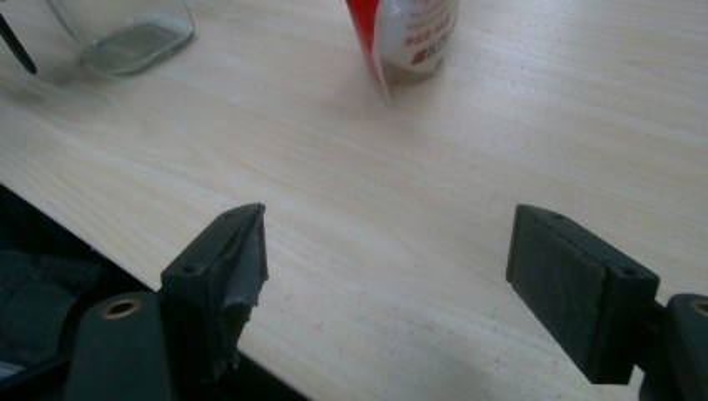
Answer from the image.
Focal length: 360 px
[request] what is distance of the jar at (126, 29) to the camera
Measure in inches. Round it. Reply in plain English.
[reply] Depth: 11 inches.
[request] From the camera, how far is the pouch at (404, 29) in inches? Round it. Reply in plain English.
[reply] Depth: 7 inches.
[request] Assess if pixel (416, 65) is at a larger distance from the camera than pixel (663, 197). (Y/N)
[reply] Y
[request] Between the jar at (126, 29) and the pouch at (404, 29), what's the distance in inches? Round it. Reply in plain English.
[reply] Around 10 inches.
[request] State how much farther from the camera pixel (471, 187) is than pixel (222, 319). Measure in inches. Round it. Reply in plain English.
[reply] Roughly 4 inches farther from the camera.
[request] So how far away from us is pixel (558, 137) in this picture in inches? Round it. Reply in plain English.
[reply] About 8 inches from the camera.
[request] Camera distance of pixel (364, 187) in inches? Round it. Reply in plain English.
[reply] About 7 inches from the camera.
